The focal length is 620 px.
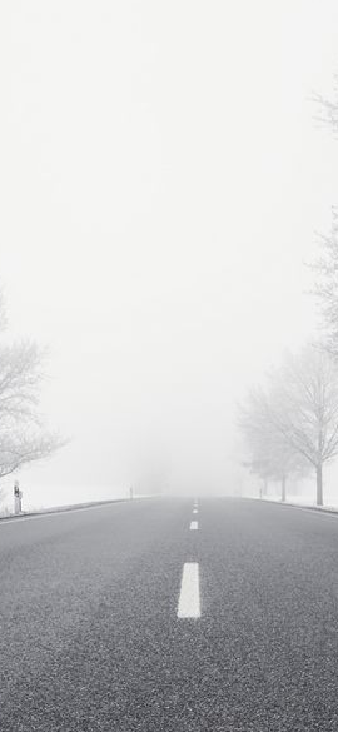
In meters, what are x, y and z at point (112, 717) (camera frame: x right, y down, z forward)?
(-0.23, 1.37, 2.20)

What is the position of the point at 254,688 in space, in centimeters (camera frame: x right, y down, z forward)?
(37, 142, 248)

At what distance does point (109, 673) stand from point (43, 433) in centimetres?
2179

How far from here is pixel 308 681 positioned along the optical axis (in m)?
2.56

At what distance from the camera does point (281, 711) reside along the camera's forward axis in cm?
224

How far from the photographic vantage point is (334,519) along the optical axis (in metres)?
13.4

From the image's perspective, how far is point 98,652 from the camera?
10.0 ft

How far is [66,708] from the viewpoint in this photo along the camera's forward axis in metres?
2.30

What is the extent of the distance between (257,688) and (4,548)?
5.70 meters

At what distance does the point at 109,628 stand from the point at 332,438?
85.6 feet

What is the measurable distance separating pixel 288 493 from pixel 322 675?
5883 centimetres

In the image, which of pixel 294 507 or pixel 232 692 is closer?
pixel 232 692

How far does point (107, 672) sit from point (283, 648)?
0.99 meters

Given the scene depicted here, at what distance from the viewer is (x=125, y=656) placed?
2.99m

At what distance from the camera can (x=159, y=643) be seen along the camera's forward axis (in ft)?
10.5

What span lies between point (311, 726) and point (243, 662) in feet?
2.60

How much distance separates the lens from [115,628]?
354 centimetres

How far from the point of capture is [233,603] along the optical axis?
4.20 meters

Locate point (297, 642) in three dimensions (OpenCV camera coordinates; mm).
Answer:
(716, 1543, 3192)
